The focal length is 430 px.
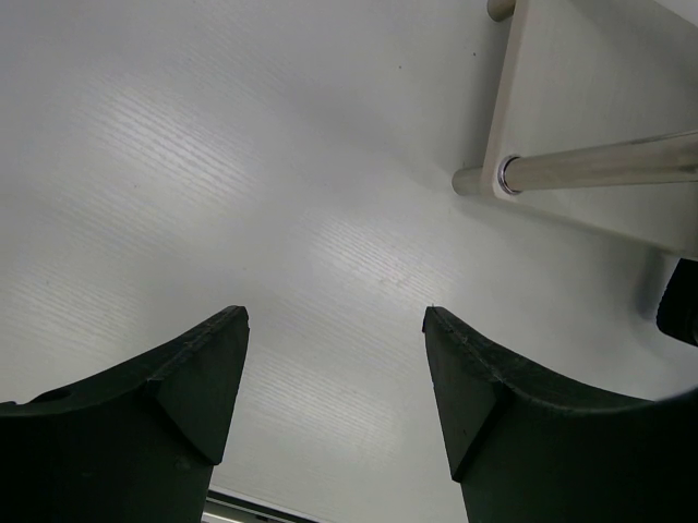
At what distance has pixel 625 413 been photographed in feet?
0.139

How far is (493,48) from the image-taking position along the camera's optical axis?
1.258ft

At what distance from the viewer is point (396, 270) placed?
1.225 ft

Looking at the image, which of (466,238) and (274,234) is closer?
(274,234)

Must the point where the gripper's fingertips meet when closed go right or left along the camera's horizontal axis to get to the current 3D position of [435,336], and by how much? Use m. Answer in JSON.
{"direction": "right", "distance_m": 0.032}

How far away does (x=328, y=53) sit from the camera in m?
0.331

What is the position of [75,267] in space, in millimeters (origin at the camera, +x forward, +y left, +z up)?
(286, 187, 0)

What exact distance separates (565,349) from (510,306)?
9.3 centimetres

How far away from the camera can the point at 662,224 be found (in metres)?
0.397

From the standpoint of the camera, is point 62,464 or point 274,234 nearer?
point 62,464

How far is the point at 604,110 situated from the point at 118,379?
405 mm

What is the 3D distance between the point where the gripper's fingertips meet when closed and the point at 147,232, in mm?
208

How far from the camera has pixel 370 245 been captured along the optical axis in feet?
1.188

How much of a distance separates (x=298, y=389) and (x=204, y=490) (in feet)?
0.818

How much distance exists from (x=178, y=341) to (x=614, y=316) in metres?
0.504

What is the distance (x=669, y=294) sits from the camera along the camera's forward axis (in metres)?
0.459

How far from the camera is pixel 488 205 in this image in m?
0.400

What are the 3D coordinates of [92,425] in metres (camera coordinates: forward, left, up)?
(0.062, 0.038, -0.023)

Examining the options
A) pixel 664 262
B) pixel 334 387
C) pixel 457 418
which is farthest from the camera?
pixel 664 262

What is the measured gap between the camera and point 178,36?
293 mm

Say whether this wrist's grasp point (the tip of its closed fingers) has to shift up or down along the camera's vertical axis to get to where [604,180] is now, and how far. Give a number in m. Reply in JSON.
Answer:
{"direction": "up", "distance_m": 0.070}

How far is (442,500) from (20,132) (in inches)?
18.17

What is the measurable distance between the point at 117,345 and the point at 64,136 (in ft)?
0.475

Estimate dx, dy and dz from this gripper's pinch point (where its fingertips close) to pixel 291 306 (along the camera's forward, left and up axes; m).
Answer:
(0.194, 0.043, -0.015)

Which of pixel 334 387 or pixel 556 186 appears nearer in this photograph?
pixel 556 186

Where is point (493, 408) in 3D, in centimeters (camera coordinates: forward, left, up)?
(7.8, -2.6, -2.6)

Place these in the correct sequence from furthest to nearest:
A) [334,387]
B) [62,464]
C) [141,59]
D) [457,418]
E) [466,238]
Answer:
[466,238], [334,387], [141,59], [457,418], [62,464]
